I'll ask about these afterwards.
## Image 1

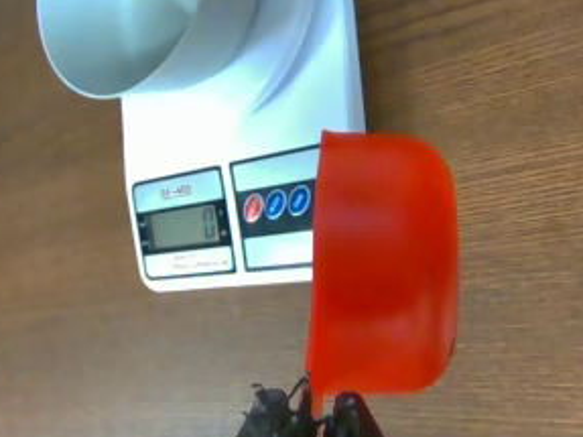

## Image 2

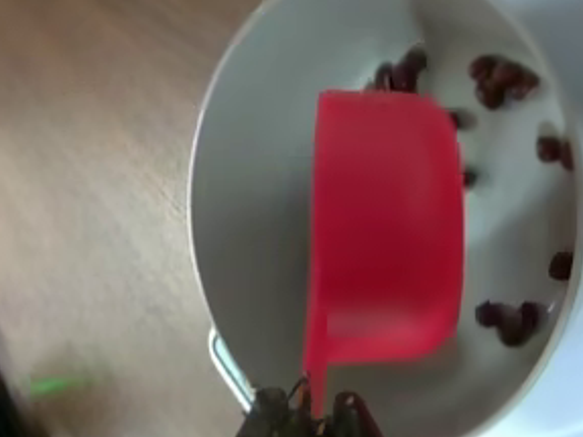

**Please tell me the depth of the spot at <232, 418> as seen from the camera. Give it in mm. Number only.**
327

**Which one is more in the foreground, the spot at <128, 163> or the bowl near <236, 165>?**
bowl near <236, 165>

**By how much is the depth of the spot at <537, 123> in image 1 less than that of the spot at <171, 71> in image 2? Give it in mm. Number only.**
86

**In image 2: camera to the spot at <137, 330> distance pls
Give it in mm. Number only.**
386

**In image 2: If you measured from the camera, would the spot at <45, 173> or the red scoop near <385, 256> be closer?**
red scoop near <385, 256>

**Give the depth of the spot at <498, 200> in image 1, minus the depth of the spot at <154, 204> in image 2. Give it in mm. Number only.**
-91

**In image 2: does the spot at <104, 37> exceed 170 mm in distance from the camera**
yes

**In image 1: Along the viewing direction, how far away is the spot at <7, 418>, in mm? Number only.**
489

